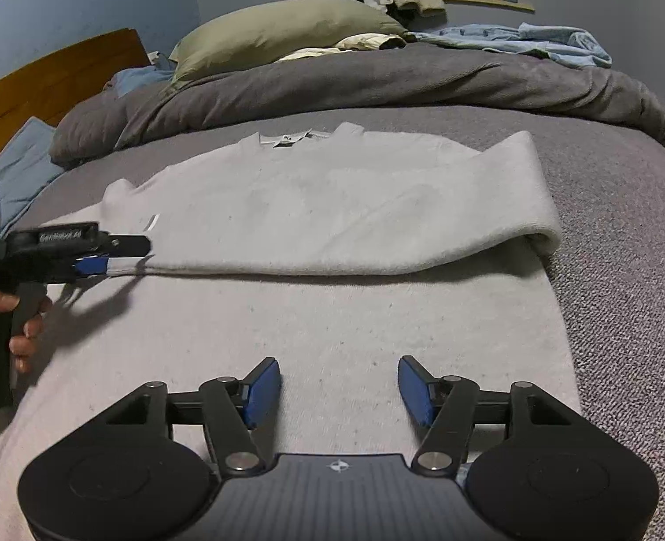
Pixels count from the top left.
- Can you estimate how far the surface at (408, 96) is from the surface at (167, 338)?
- They're about 575 mm apart.
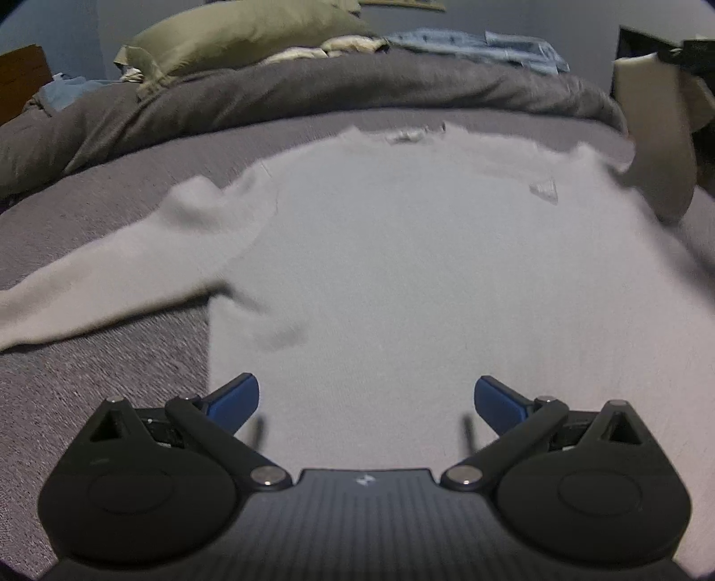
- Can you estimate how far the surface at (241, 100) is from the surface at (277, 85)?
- They're about 72 mm apart.
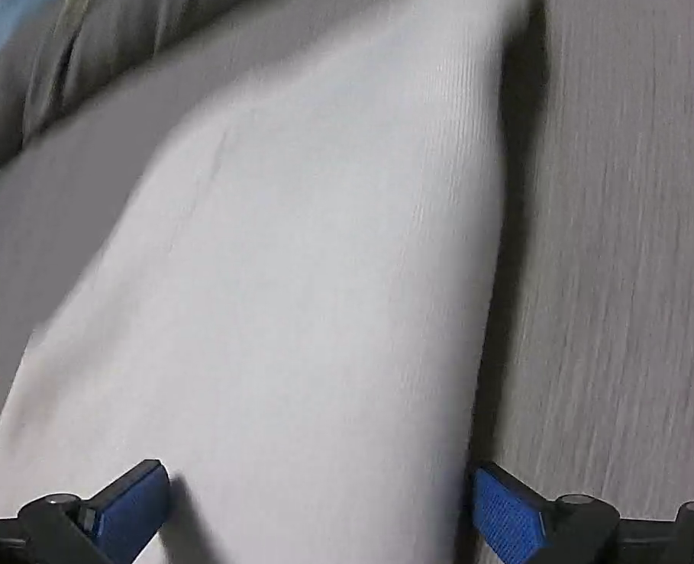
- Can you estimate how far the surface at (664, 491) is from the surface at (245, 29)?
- They're about 530 mm apart.
